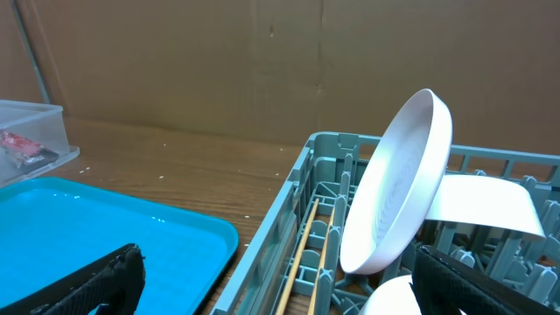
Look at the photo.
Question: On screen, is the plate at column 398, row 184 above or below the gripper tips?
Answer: above

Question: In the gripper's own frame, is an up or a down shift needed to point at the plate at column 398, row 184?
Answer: down

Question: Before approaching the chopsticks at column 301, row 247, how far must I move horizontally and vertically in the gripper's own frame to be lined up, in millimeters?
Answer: right 26 mm; down 158 mm

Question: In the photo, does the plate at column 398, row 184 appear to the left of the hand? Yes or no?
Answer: no

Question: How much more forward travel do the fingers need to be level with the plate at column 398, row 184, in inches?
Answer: roughly 7.1 in

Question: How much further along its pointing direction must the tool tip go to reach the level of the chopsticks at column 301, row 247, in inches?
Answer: roughly 7.1 in

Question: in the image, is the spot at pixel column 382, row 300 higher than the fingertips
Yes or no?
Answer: no

